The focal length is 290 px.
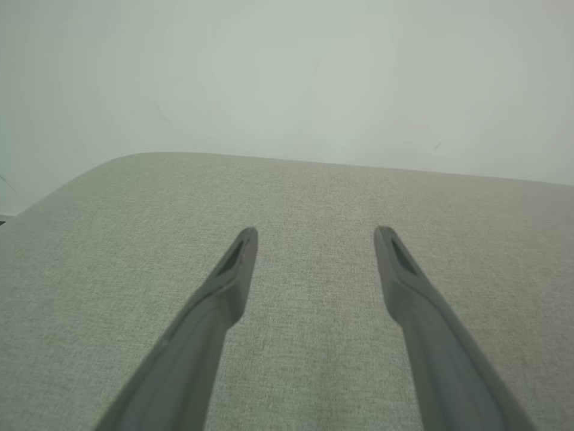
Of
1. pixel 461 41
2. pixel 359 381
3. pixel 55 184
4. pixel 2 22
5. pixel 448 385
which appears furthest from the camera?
pixel 55 184

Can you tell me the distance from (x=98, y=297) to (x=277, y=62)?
50.9 centimetres

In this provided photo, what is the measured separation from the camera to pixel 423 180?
0.413m

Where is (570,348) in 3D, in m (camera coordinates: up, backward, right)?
(-0.098, -0.185, 0.209)

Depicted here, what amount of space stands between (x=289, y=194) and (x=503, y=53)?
50.8cm

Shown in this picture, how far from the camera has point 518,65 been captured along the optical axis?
0.512 metres

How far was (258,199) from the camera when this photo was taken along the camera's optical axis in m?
0.350

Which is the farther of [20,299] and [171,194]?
[171,194]

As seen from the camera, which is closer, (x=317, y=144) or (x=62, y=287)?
(x=62, y=287)

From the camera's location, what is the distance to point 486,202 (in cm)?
35.3

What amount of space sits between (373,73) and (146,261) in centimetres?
51.9

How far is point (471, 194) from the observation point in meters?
0.375

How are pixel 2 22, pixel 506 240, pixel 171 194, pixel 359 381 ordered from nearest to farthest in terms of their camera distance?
pixel 359 381, pixel 506 240, pixel 171 194, pixel 2 22

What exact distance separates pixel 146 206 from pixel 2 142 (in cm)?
67.6

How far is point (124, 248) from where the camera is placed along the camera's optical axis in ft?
0.919

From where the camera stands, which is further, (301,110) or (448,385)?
(301,110)

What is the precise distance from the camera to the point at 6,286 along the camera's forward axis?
9.70 inches

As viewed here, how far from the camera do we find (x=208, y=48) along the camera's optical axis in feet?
1.886

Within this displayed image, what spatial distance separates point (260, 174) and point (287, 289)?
0.220m

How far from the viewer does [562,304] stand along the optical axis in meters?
0.214

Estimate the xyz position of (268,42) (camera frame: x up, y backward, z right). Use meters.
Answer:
(0.322, -0.558, -0.034)

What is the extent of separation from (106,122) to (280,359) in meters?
0.693

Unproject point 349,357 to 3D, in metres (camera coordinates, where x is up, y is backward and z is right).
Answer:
(-0.095, -0.188, 0.042)
